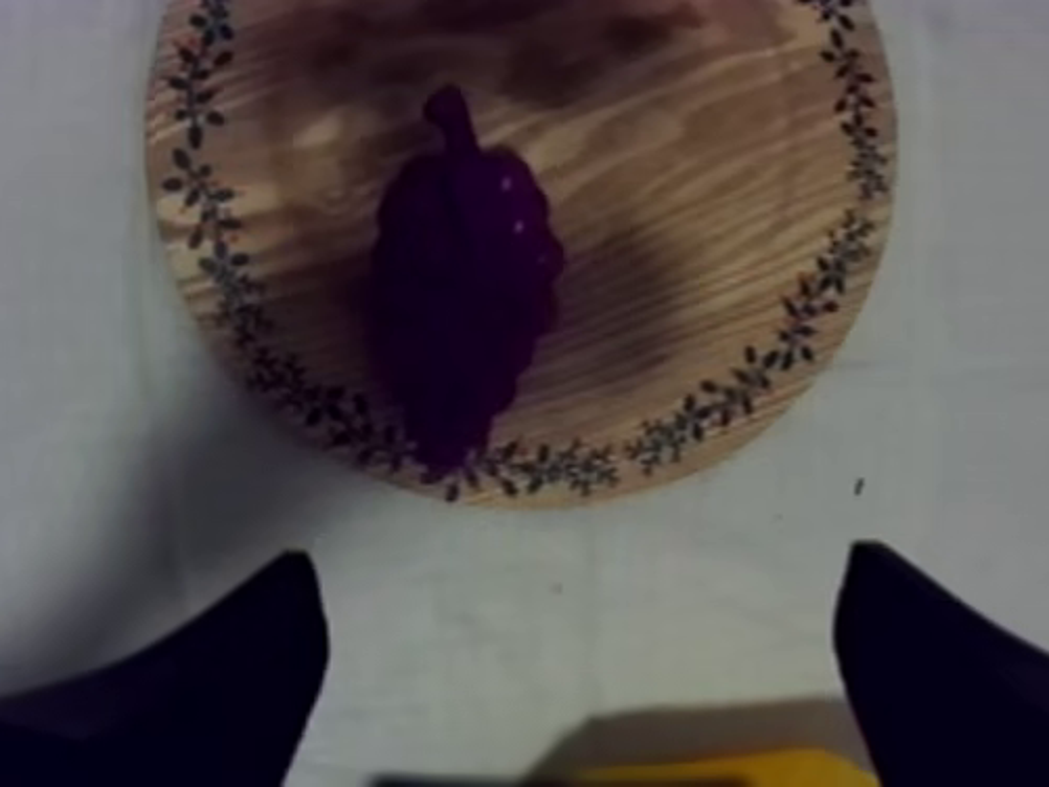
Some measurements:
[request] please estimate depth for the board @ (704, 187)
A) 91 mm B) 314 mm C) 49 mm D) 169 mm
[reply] B
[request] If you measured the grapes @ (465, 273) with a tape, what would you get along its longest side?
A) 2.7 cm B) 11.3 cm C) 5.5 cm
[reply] B
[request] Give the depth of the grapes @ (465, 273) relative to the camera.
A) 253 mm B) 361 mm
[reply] A
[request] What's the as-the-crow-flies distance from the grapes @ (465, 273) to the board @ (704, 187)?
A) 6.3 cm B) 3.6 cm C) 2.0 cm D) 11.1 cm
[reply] D
